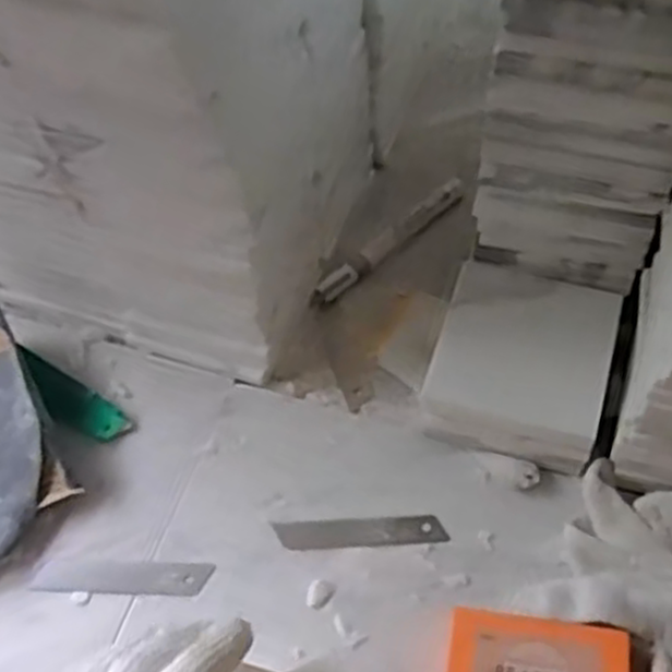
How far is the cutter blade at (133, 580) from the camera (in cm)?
50.1
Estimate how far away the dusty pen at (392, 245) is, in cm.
62.5
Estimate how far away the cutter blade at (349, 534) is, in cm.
50.8
